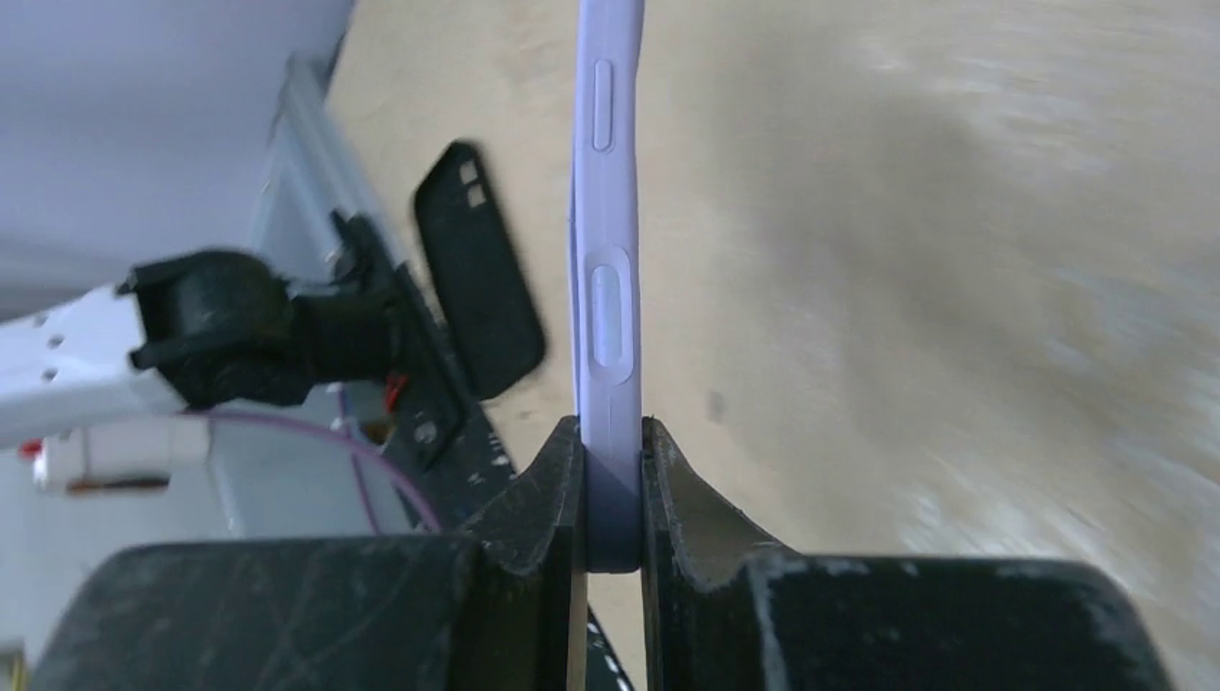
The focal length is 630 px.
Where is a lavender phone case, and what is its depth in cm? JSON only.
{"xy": [603, 219], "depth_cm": 11.8}
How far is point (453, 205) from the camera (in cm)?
39.4
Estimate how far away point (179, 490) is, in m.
0.852
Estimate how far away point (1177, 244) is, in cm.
16.5
